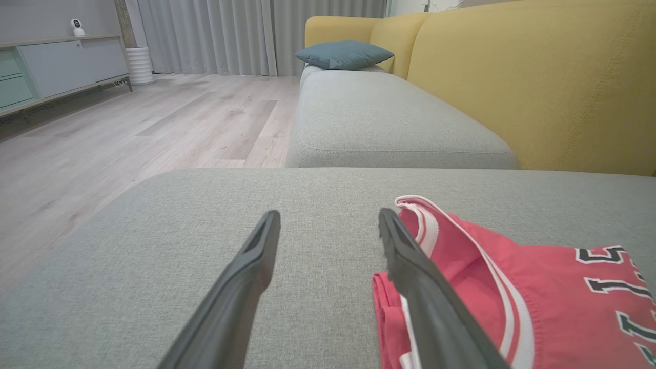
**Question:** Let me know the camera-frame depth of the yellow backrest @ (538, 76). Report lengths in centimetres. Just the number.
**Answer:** 58.2

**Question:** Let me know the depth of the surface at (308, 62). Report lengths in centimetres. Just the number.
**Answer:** 163.3

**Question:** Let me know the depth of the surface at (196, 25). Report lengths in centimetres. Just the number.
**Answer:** 306.7

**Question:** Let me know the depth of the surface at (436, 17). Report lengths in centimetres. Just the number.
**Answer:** 118.0

